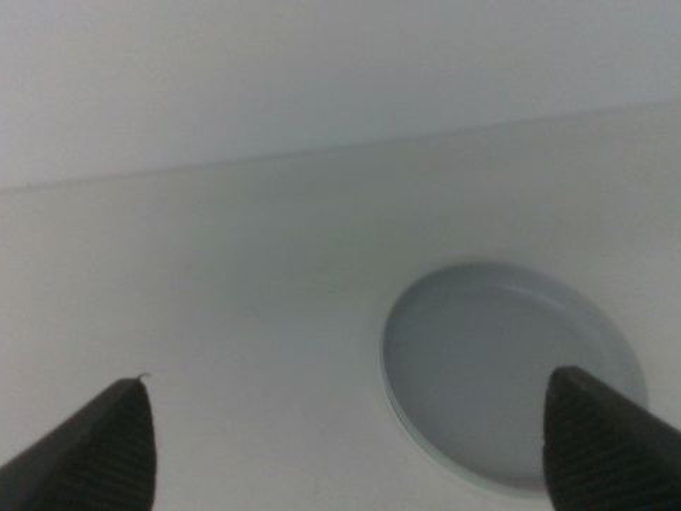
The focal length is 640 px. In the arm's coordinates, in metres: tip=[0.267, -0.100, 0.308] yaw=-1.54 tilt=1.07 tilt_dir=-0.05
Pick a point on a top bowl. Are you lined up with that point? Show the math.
Top bowl: at (512, 372)
Where the gripper would land if it went straight down: below the picture
Error right in the picture ≈ 0.175 m
Error up in the picture ≈ 0.189 m
Picture right, in the arm's axes = (cos(yaw), sin(yaw)) = (cos(-1.54), sin(-1.54)) = (0.031, -1.000)
Picture up, in the arm's axes = (-sin(yaw), cos(yaw)) = (1.000, 0.031)
Move = error right × picture right + error up × picture up = 0.175 × (0.031, -1.000) + 0.189 × (1.000, 0.031) = (0.194, -0.169) m
New position = tip + move = (0.267, -0.100) + (0.194, -0.169) = (0.461, -0.269) m
Distance to move = √(0.194² + (-0.169)²) = 0.257 m
Lined up (within 0.02 m)? 0.257 ≥ 0.02, so no
